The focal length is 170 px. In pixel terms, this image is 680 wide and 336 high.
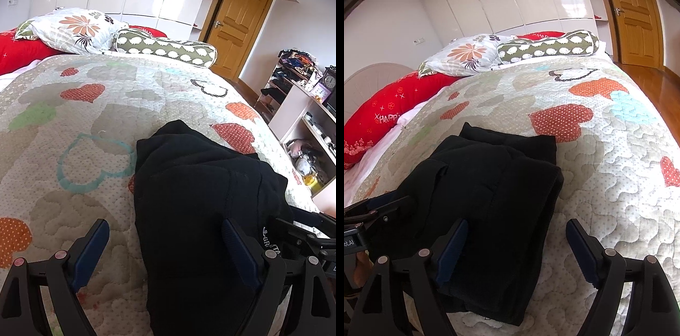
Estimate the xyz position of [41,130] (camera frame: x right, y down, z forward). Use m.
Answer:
(-0.205, -0.064, 0.209)

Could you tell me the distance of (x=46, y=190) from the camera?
0.154 metres

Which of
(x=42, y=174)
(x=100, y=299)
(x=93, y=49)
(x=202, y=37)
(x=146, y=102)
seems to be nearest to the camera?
(x=100, y=299)

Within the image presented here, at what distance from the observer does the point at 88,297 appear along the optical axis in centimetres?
10.1

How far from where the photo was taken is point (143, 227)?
135 millimetres

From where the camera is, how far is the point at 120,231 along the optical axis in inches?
5.94

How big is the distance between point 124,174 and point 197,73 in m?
0.536

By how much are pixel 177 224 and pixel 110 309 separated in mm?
102

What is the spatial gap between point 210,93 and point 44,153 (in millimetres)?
424

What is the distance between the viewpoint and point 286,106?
1444 mm

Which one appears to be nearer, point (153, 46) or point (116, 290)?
point (116, 290)

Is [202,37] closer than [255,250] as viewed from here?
No

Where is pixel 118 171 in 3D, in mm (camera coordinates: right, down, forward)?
(-60, 4, 194)

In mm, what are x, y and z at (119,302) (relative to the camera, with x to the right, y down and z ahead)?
(-43, 119, 107)

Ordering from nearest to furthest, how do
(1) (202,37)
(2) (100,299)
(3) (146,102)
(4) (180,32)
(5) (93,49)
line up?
(2) (100,299), (3) (146,102), (5) (93,49), (4) (180,32), (1) (202,37)

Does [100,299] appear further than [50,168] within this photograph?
No

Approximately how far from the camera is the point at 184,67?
0.577 meters

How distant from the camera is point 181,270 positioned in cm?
10.3

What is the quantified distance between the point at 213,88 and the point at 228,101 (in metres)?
0.078

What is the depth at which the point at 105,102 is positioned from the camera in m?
0.291

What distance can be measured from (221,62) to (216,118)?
10.888ft

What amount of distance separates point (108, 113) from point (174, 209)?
0.219 meters

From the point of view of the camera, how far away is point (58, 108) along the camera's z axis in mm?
250
